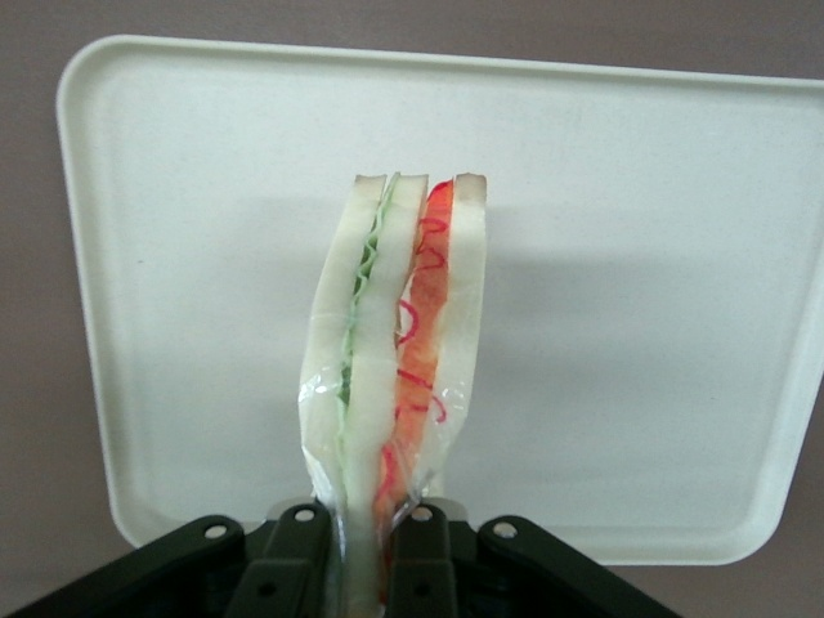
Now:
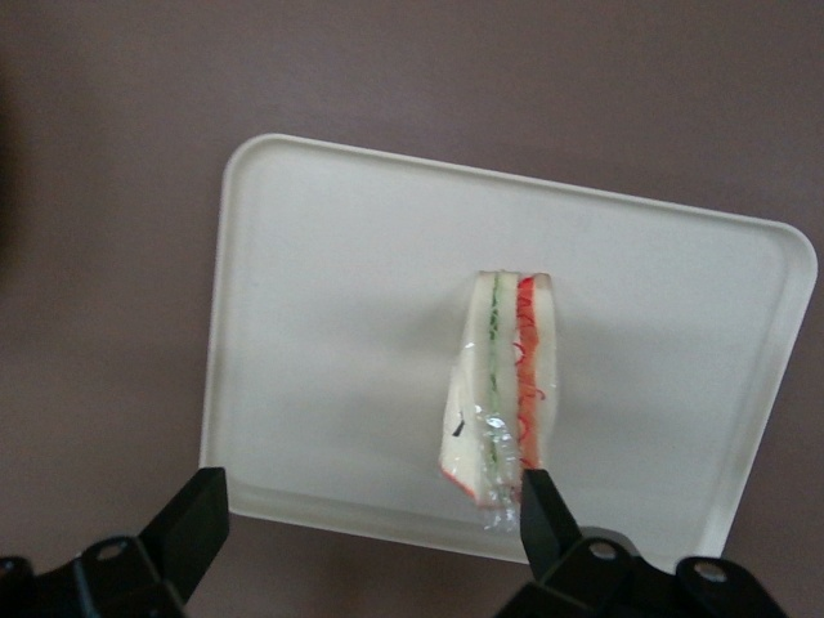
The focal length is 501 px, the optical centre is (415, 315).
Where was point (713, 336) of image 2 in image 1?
[754, 250]
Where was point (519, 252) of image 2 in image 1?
[491, 170]
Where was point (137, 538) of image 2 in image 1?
on the gripper
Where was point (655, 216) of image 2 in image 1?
[668, 97]
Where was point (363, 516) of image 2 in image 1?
hidden
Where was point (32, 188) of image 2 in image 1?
out of view
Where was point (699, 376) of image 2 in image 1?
[739, 304]
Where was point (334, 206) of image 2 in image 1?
[226, 137]
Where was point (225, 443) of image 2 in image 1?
[141, 476]
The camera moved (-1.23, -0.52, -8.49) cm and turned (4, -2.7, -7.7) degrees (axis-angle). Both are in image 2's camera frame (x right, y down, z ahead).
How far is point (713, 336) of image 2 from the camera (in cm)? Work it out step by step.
Same point in image 1: (754, 250)
Lens distortion: small
Corrected for the turn = (754, 250) rotated by (-4, 2.7, 7.7) degrees = (792, 332)
Disparity in x = 792 - 713 = 79 px
Pixels from centre = 792 - 415 = 377 px
Depth = (focal length * move right - pixels from centre * move ahead) / disparity = (501 * (-1.23) - 377 * (-8.49)) / 79 = (-616.23 - (-3200.73)) / 79 = 2584.5 / 79 = 32.7 cm
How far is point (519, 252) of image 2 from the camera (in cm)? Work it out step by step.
Same point in image 1: (491, 170)
Lens distortion: small
Corrected for the turn = (491, 170) rotated by (-4, 2.7, 7.7) degrees = (530, 219)
Disparity in y = 219 - 252 = -33 px
Pixels from centre = 219 - 315 = -96 px
Depth = (focal length * move down - pixels from centre * move ahead) / disparity = (501 * (-0.52) - (-96) * (-8.49)) / (-33) = (-260.52 - 815.04) / (-33) = -1075.56 / (-33) = 32.6 cm
